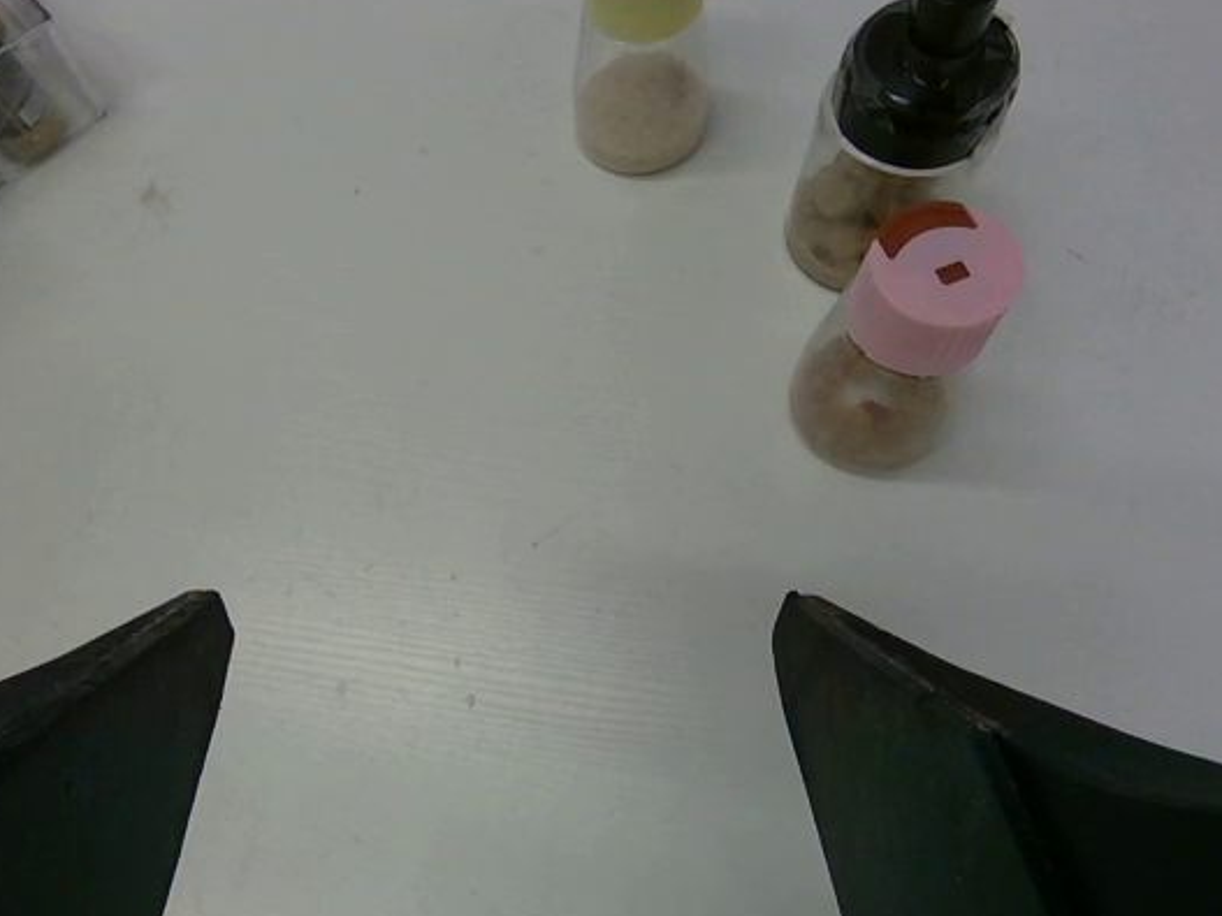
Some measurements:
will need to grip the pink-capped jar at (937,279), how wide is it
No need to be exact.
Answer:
approx. 0.04 m
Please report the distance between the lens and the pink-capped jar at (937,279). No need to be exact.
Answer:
approx. 0.28 m
